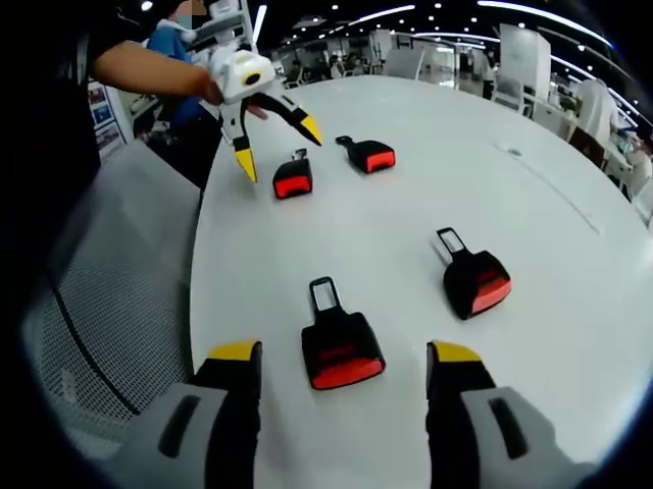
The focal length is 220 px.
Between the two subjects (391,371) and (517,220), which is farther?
(517,220)

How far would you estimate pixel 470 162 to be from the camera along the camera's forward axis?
0.933 ft

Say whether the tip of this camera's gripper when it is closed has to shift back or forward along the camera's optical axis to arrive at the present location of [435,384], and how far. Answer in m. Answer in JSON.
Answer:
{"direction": "back", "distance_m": 0.052}

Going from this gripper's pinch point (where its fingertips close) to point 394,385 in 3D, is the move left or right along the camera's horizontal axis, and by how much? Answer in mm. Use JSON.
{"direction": "right", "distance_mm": 37}

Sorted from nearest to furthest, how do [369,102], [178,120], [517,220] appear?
[517,220], [369,102], [178,120]

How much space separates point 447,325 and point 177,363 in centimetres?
24.5

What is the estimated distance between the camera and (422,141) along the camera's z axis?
0.346 metres

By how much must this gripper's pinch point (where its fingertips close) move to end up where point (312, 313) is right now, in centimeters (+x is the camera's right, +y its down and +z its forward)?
(-2.2, -1.0, 4.6)

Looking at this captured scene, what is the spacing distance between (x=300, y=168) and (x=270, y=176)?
0.088m

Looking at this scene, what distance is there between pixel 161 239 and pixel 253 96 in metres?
0.246

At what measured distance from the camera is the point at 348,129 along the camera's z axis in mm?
420

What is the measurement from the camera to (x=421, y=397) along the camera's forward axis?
115 millimetres

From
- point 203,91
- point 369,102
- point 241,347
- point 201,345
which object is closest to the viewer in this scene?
point 241,347

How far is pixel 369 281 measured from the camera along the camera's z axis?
18.2cm

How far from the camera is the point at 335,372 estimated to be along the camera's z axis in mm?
118

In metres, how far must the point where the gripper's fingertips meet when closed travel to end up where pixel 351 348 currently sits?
0.007

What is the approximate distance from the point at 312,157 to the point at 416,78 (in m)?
1.337

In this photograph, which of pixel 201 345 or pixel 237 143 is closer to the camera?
pixel 201 345

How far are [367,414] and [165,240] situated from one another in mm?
317

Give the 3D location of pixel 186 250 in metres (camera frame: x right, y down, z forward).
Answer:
(-0.227, -0.001, 0.275)

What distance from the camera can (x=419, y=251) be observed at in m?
0.194

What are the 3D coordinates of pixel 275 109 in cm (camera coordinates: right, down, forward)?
(-8.6, -20.7, 26.0)

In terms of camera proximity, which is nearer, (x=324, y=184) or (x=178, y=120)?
(x=324, y=184)

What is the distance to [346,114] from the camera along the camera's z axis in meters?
0.510

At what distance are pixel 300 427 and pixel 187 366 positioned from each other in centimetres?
12.9

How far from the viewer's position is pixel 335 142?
38.2 centimetres

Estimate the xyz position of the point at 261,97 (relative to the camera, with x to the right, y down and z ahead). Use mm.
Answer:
(-107, -225, 245)
